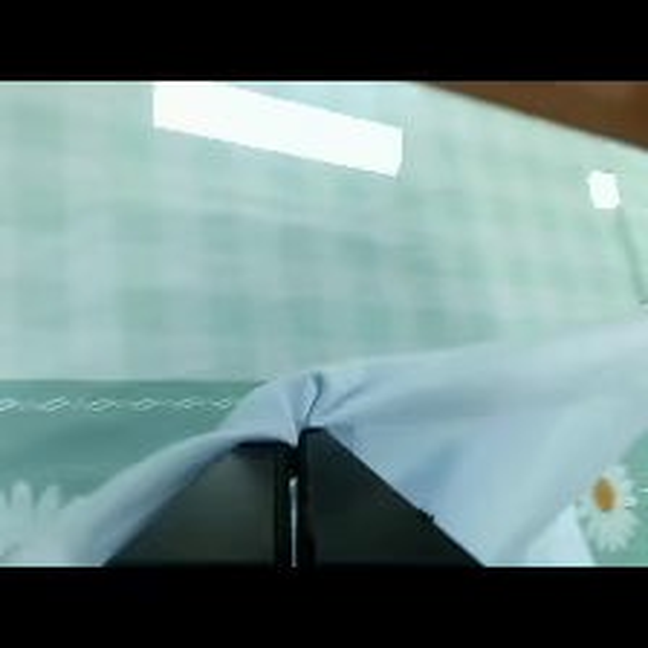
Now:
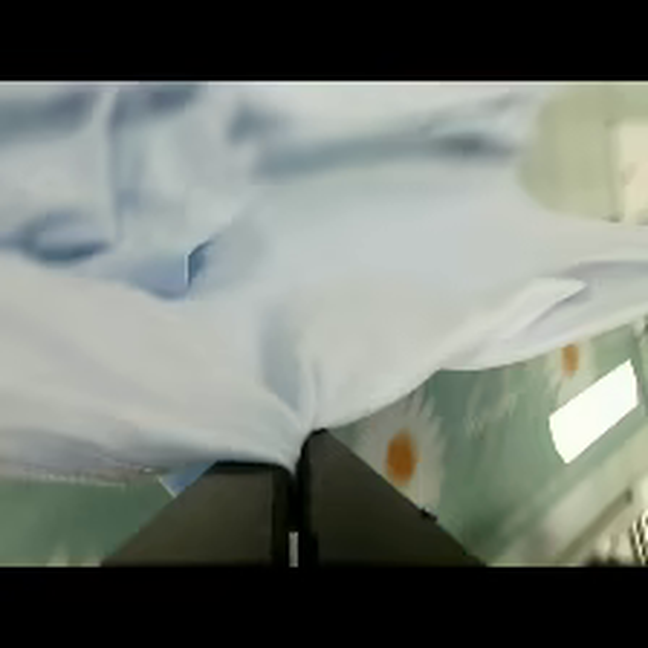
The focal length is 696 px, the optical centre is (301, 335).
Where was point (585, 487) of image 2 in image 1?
out of view
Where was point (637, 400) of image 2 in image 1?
out of view
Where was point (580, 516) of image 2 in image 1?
out of view
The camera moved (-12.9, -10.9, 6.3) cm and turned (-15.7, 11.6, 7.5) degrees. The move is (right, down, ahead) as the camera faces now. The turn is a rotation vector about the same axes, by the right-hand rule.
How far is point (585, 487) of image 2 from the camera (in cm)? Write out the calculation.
In image 1: out of view, so can't triangulate
Depth ≈ 78.0 cm
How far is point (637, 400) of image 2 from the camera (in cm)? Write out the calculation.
In image 1: out of view, so can't triangulate
Depth ≈ 88.3 cm
